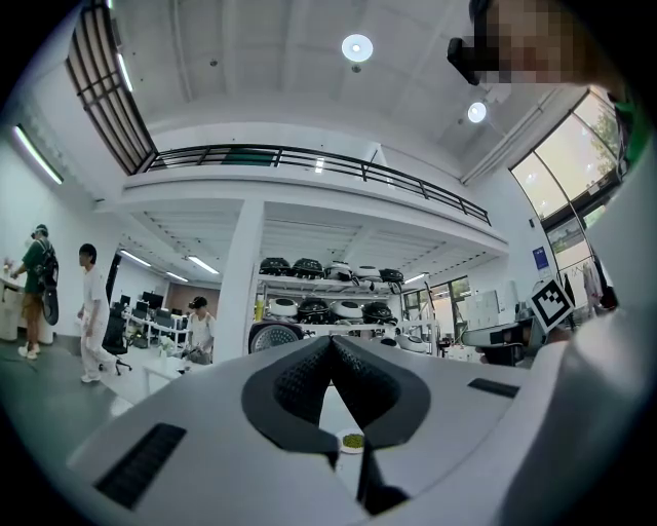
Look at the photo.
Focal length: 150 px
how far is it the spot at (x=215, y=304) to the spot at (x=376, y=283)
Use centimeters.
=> 686.8
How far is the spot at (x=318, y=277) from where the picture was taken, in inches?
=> 58.9
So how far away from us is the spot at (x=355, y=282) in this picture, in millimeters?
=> 1549
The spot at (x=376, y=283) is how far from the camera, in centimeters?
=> 156.9
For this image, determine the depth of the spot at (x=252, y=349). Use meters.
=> 0.639
